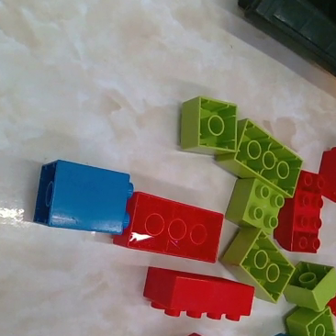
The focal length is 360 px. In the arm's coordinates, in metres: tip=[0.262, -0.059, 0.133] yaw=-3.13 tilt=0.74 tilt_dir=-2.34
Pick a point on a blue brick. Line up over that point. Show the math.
Blue brick: at (84, 197)
Going straight down, the gripper lands at: (43, 269)
Offset right in the image ≈ 0.010 m
Offset up in the image ≈ 0.038 m
Image right, in the arm's axes = (cos(yaw), sin(yaw)) = (cos(-3.13), sin(-3.13)) = (-1.000, -0.012)
Image up, in the arm's axes = (-sin(yaw), cos(yaw)) = (0.012, -1.000)
Move = offset right × image right + offset up × image up = 0.010 × (-1.000, -0.012) + 0.038 × (0.012, -1.000) = (-0.010, -0.038) m
Target = tip + move = (0.262, -0.059) + (-0.010, -0.038) = (0.252, -0.097) m
Length of the move = √((-0.010)² + (-0.038)²) = 0.039 m
Lined up before moving (within 0.02 m)? 0.039 ≥ 0.02, so no
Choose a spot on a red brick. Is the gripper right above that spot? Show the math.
Red brick: at (170, 227)
Going straight down, the gripper lands at: (43, 269)
Offset right in the image ≈ 0.066 m
Offset up in the image ≈ 0.023 m
Image right, in the arm's axes = (cos(yaw), sin(yaw)) = (cos(-3.13), sin(-3.13)) = (-1.000, -0.012)
Image up, in the arm's axes = (-sin(yaw), cos(yaw)) = (0.012, -1.000)
Move = offset right × image right + offset up × image up = 0.066 × (-1.000, -0.012) + 0.023 × (0.012, -1.000) = (-0.066, -0.024) m
Target = tip + move = (0.262, -0.059) + (-0.066, -0.024) = (0.196, -0.083) m
Length of the move = √((-0.066)² + (-0.024)²) = 0.070 m
Lined up (within 0.02 m)? 0.070 ≥ 0.02, so no
